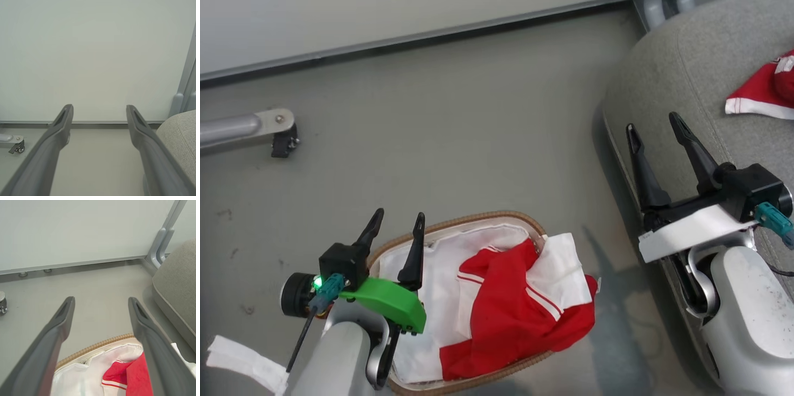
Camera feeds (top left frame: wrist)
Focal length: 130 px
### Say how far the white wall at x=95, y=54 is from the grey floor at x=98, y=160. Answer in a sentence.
The grey floor at x=98, y=160 lies at a distance from the white wall at x=95, y=54 of about 17.8 in.

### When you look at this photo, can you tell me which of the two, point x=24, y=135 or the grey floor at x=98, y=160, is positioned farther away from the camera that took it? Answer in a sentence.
Given point x=24, y=135 and the grey floor at x=98, y=160, the farther one from the lens is point x=24, y=135.

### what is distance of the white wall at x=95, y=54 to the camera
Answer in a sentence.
The white wall at x=95, y=54 appears at a camera distance of 20.0 in.

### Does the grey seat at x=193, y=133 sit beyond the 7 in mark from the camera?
yes

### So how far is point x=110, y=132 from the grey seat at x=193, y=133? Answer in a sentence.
The estimated distance from the grey seat at x=193, y=133 to point x=110, y=132 is 18.9 in.

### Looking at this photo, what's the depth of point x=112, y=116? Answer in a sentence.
The distance from the camera to point x=112, y=116 comes out to 26.3 in.

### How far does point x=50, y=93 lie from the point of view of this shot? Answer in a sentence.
Looking through the camera, point x=50, y=93 is about 24.3 in away.

